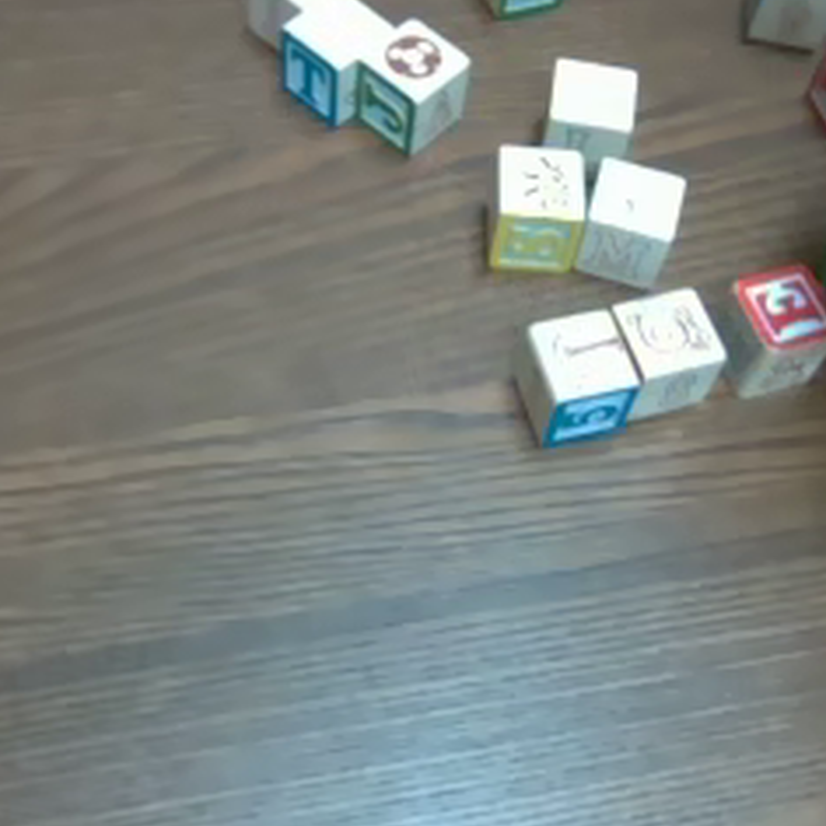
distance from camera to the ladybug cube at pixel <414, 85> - 40.8 centimeters
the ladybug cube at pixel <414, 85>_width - 4.1 centimeters
